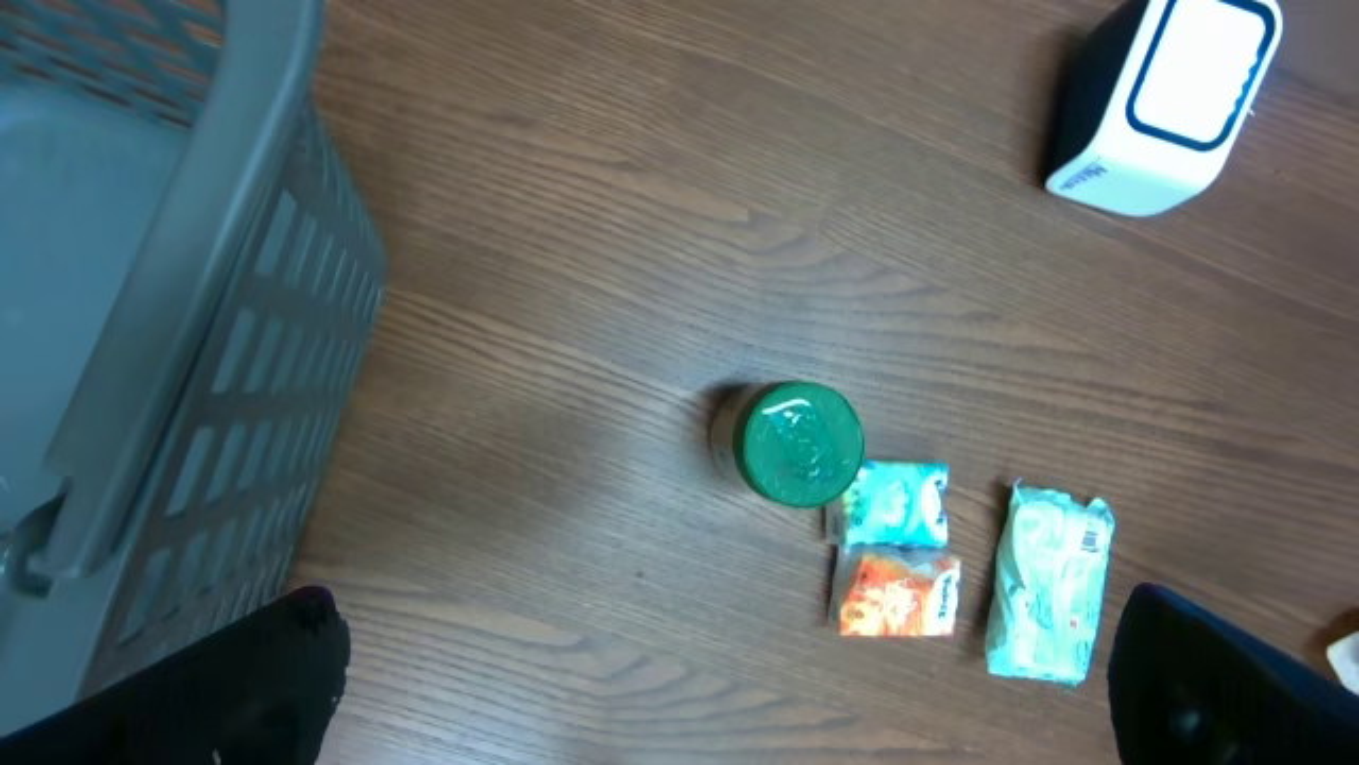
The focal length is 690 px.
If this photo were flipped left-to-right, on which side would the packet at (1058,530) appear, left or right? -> left
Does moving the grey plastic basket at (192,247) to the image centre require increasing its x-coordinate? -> yes
